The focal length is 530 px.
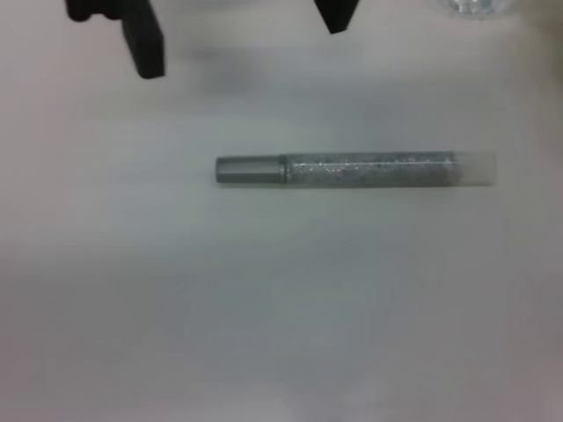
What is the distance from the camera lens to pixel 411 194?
0.828 feet

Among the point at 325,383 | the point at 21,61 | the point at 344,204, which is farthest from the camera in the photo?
the point at 21,61

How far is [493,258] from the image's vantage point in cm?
23.7

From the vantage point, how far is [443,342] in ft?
0.723

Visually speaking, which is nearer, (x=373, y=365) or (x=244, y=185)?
(x=373, y=365)

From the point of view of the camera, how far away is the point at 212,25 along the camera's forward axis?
305mm

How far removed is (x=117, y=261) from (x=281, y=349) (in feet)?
0.273

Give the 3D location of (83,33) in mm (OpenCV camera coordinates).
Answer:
(-114, -100, 302)

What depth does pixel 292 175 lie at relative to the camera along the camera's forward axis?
9.72 inches

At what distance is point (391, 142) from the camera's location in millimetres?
267

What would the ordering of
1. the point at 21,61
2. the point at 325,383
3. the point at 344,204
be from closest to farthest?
the point at 325,383
the point at 344,204
the point at 21,61

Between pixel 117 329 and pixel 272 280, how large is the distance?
6.8cm

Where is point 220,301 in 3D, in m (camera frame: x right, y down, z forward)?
(-0.029, 0.038, 0.229)

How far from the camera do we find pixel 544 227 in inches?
9.62

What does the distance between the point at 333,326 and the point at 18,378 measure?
0.129 meters

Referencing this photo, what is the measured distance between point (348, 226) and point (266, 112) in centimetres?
7.7

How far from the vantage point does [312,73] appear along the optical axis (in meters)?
0.288

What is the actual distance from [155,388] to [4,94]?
0.177 metres

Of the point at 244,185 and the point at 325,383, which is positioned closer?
the point at 325,383

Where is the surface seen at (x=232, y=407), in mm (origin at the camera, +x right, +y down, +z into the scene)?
(-21, 76, 210)

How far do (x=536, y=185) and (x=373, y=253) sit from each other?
0.086 m

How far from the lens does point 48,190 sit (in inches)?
10.04

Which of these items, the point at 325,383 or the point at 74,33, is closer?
the point at 325,383
